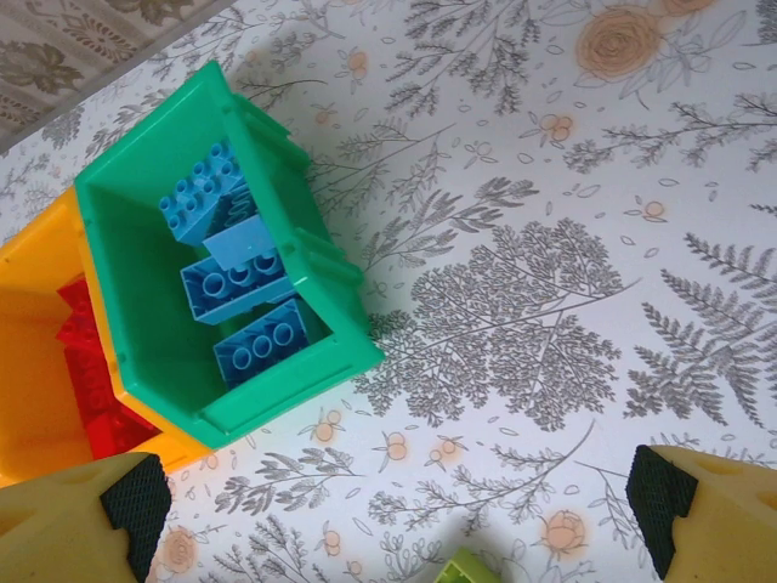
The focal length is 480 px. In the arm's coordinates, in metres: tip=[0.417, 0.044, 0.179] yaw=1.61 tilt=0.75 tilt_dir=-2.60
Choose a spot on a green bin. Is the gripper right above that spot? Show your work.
Green bin: at (291, 381)
Spot straight below the gripper: (527, 418)
Error right in the picture ≈ -0.115 m
Error up in the picture ≈ 0.021 m
Picture right, in the arm's axes = (cos(yaw), sin(yaw)) = (cos(1.61), sin(1.61)) = (-0.039, 0.999)
Picture up, in the arm's axes = (-sin(yaw), cos(yaw)) = (-0.999, -0.039)
Move = error right · picture right + error up · picture up = -0.115 · (-0.039, 0.999) + 0.021 · (-0.999, -0.039) = (-0.016, -0.116) m
Target = tip + move = (0.417, 0.044) + (-0.016, -0.116) = (0.401, -0.072) m
Distance to move = √((-0.016)² + (-0.116)²) = 0.117 m
Lined up (within 0.02 m)? 0.117 ≥ 0.02, so no
